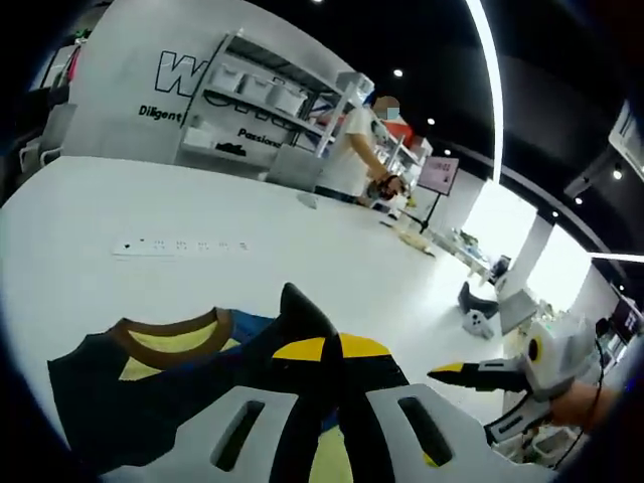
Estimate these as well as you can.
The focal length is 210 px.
[INFO] camera-nearest of the surface at column 349, row 64 and the surface at column 452, row 170: The surface at column 452, row 170.
[INFO] Distance (the surface at column 281, row 210, the surface at column 452, row 170): 156.3 cm.
[INFO] the surface at column 244, row 228 depth (from camera): 46.4 cm.
[INFO] distance from the surface at column 244, row 228 to the surface at column 209, row 189: 25.4 cm.
[INFO] the surface at column 231, row 394-the surface at column 469, row 167 closer to camera: The surface at column 231, row 394.
[INFO] the surface at column 281, row 210 or the surface at column 209, row 189 farther away: The surface at column 281, row 210.
[INFO] distance between the surface at column 469, row 167 and the surface at column 349, row 64: 426.7 cm.
